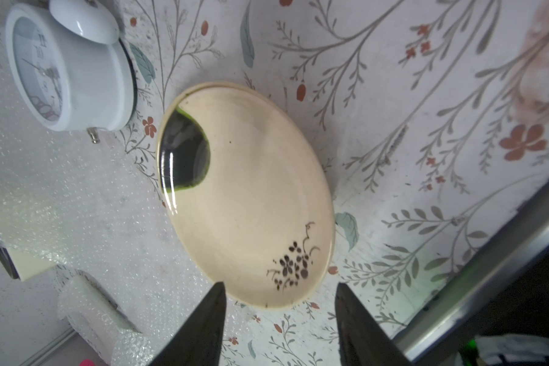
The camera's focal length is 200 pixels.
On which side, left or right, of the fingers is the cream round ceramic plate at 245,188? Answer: Left
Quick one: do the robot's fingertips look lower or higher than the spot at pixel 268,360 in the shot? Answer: Higher
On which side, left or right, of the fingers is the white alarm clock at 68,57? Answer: Left
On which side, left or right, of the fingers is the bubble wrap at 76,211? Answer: Left
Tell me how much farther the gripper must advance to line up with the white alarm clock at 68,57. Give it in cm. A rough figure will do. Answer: About 10 centimeters
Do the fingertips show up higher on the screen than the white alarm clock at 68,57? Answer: No
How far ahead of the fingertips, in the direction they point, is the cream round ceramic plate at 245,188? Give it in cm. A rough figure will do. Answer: About 7 centimeters
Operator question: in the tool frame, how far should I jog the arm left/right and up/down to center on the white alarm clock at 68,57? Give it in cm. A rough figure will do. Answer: 15 centimeters left; 9 centimeters up
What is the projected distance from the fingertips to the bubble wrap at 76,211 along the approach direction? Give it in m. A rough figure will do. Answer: About 0.21 meters
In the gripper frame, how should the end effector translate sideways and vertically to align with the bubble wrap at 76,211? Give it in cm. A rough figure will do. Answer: 33 centimeters left; 10 centimeters down
